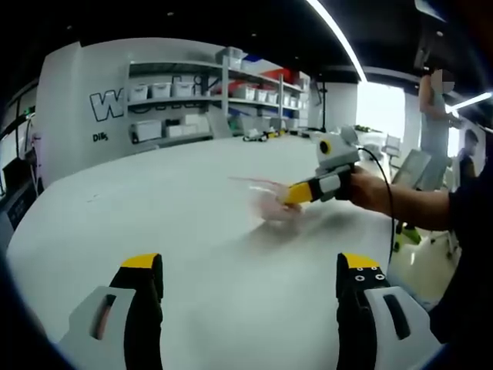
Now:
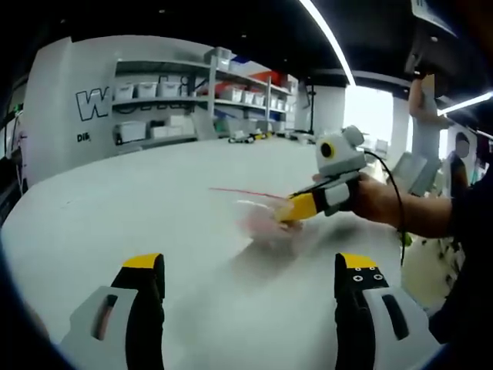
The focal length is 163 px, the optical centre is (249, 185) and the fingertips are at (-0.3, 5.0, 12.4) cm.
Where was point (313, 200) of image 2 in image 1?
[309, 188]
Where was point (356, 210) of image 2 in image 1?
[353, 199]
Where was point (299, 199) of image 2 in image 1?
[298, 186]
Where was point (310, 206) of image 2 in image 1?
[307, 193]
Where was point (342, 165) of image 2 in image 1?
[337, 159]
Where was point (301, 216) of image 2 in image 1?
[299, 200]
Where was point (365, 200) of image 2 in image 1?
[357, 190]
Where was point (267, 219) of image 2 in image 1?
[273, 202]
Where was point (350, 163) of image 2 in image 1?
[344, 158]
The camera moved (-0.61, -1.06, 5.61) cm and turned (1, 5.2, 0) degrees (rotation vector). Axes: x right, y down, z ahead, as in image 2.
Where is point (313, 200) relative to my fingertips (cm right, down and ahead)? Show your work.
Match in image 1: (309, 188)
Lens distortion: small
Without the rotation = (309, 188) rotated by (-1, -5.2, 0) degrees = (293, 191)
Shift in x = 293 - 313 = -20 px
Pixels from centre = 293 - 249 = 44 px
Depth = (focal length * move right - pixels from centre * move ahead) / shift = (163 * (-0.61) - 44 * 5.61) / (-20) = (-99.43 - 246.84) / (-20) = -346.27 / (-20) = 17.3 cm
Right of the camera ~ 7.2 cm
Down from the camera ~ 1.7 cm
From the fingertips = (right, down, depth) - fingertips = (7.2, 1.7, 17.3) - (-0.3, 5.0, 12.4) = (7.5, -3.3, 4.9) cm
Between the fingers? no
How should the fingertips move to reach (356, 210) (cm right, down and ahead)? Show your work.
Match in image 1: (353, 199)
Lens distortion: too large to triangulate
Estimated depth ~ 21.4 cm
Right of the camera ~ 16.7 cm
Down from the camera ~ 3.8 cm
From the fingertips = (right, down, depth) - fingertips = (16.7, 3.8, 21.4) - (-0.3, 5.0, 12.4) = (17.0, -1.2, 9.0) cm
Between the fingers? no
